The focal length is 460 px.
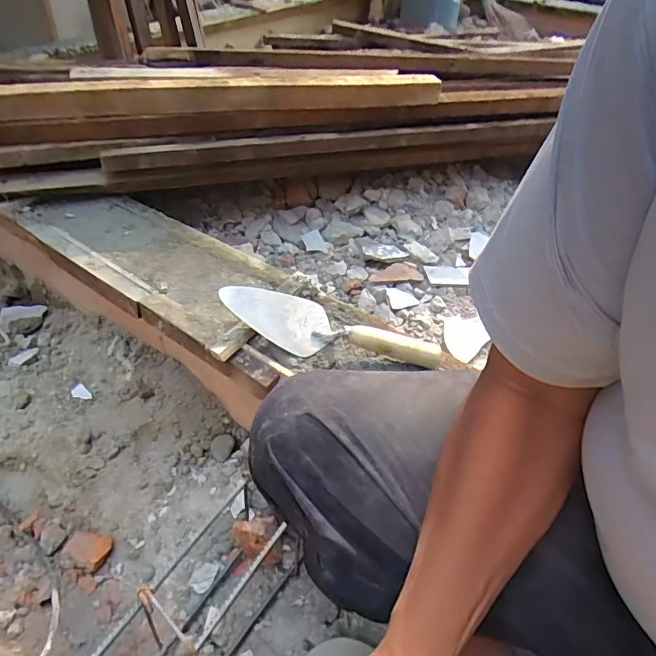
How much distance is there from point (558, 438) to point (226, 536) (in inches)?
22.44

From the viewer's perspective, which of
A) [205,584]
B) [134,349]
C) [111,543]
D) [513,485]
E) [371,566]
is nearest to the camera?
[513,485]

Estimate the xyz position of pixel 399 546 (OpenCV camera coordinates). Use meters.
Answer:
(0.059, 0.181, 0.383)

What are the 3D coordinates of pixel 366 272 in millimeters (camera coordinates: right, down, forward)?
(86, -122, 1016)

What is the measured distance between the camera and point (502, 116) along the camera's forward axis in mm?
1103

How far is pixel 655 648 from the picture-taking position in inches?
12.61

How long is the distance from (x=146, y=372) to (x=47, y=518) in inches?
11.40

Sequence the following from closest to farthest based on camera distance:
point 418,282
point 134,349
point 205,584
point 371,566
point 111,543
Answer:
point 371,566
point 205,584
point 111,543
point 134,349
point 418,282

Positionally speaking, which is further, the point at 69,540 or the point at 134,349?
the point at 134,349

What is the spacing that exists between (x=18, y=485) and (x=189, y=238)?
53.8cm

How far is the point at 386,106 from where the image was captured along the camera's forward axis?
3.247ft

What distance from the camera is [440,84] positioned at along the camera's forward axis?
3.307 ft

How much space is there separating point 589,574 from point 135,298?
683mm

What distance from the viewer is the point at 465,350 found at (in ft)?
3.015

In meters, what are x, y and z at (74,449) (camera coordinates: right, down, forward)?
(-0.450, 0.216, 0.822)

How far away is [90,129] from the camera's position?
874 mm

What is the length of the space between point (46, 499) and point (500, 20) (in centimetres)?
278.0

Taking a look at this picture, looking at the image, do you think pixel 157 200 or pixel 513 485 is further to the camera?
pixel 157 200

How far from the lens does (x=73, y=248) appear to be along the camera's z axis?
0.817 metres

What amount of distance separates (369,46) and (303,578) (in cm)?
169.0

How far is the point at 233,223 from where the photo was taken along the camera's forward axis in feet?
3.692

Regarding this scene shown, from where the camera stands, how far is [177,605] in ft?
2.202

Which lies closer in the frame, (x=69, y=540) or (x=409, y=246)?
(x=69, y=540)
